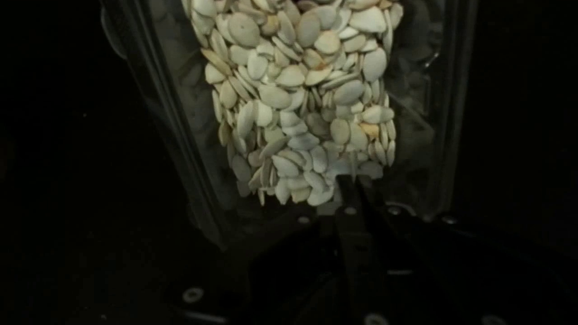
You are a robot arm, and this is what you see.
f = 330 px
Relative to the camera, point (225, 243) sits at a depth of 7 inches.
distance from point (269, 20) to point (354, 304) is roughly 5 inches
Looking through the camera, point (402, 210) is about 5 inches away.
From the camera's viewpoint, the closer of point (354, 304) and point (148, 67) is point (354, 304).
